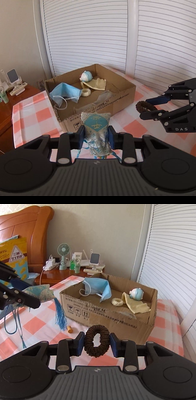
The z-distance from the camera to the point at 63,355 is 6.8 cm.
The checked cloth @ 39,325 has a depth from the camera of 29.4 cm.
The depth at the point at 128,329 is 24.8 cm.
For the point at 43,313 versus the point at 17,340, the deeper object is the point at 43,313.
